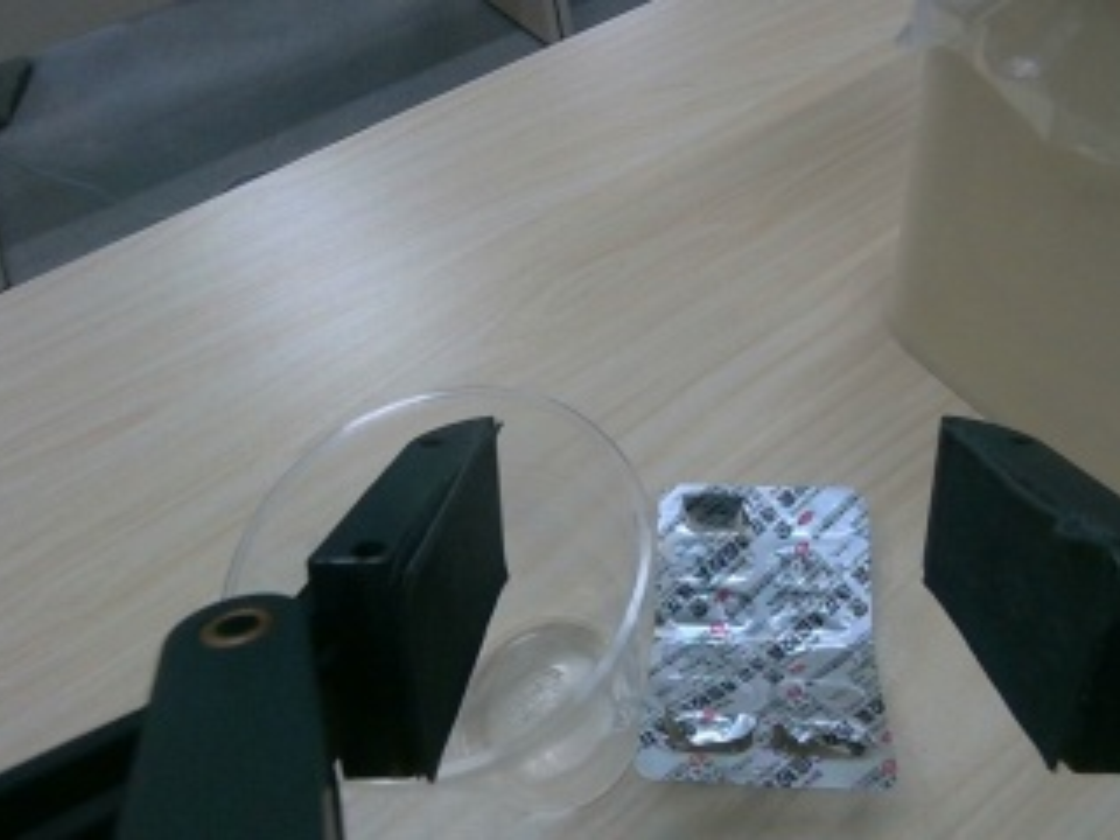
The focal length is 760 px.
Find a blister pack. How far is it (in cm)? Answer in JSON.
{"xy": [768, 719], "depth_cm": 17.5}
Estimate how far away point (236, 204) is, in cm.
34.1
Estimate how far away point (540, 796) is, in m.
0.177
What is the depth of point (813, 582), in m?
0.200
